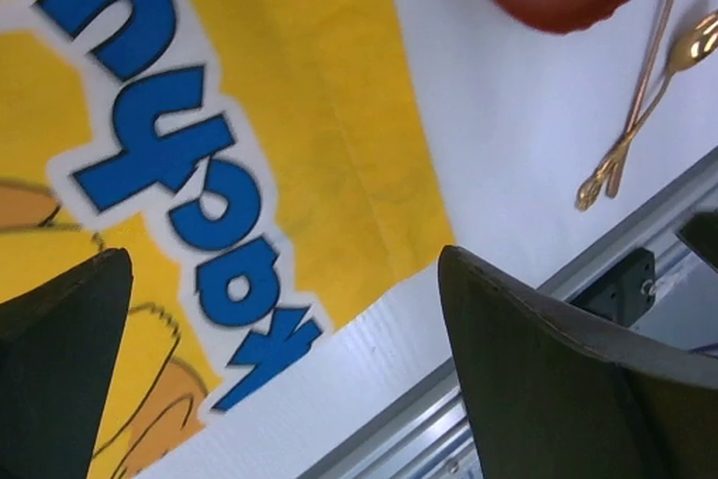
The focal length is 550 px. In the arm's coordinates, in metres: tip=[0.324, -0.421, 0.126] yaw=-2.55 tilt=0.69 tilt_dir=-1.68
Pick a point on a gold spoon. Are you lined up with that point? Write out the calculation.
Gold spoon: pixel (696, 44)
Going straight down, the gripper lands at: (172, 160)
Error right in the image ≈ 0.356 m
Error up in the image ≈ 0.030 m
Image right, in the arm's axes = (cos(yaw), sin(yaw)) = (cos(-2.55), sin(-2.55)) = (-0.830, -0.558)
Image up, in the arm's axes = (-sin(yaw), cos(yaw)) = (0.558, -0.830)
Move = error right * image right + error up * image up = 0.356 * (-0.830, -0.558) + 0.030 * (0.558, -0.830) = (-0.279, -0.224) m
Target = tip + move = (0.324, -0.421) + (-0.279, -0.224) = (0.045, -0.645) m
Length of the move = sqrt((-0.279)^2 + (-0.224)^2) = 0.358 m
Lined up (within 0.02 m)? 0.358 >= 0.02, so no
